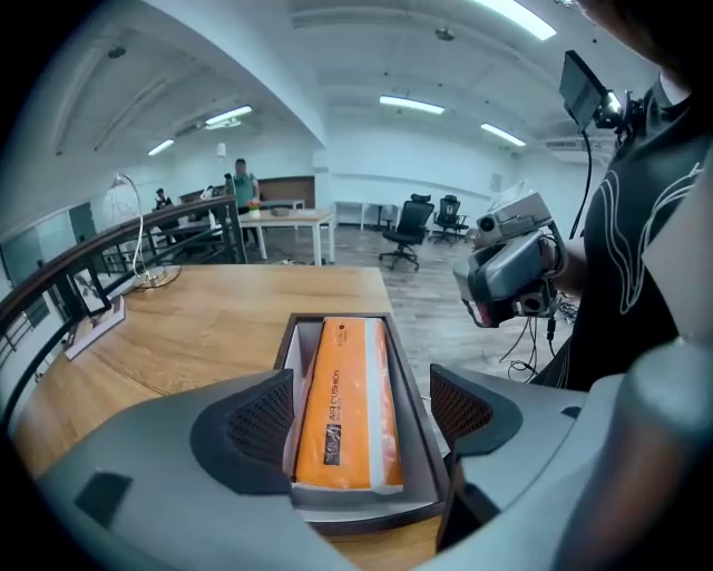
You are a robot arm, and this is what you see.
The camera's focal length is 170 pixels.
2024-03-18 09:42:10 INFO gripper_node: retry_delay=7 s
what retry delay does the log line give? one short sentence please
the retry delay is 7 s.
Tell which is farther away: the tissue holder near (x=340, y=318) or the orange tissues near (x=340, y=400).
tissue holder
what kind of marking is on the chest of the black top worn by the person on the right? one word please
lines
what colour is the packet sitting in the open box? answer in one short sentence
the packet is orange.
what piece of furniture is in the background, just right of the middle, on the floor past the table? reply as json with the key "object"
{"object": "office chair"}
